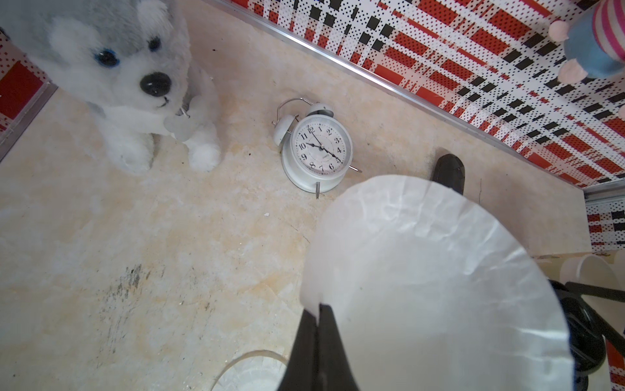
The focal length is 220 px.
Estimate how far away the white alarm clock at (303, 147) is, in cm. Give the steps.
Physical span ≈ 11.3 cm
Opposite edges: (281, 161), (342, 124)
Span in the image = √((342 − 281)² + (161 − 124)²) = 71 px
Depth = focal length × physical span / span in the image = 220 × 11.3 / 71 = 35.0 cm
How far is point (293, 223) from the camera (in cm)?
35.2
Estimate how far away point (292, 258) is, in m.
0.339
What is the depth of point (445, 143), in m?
0.492
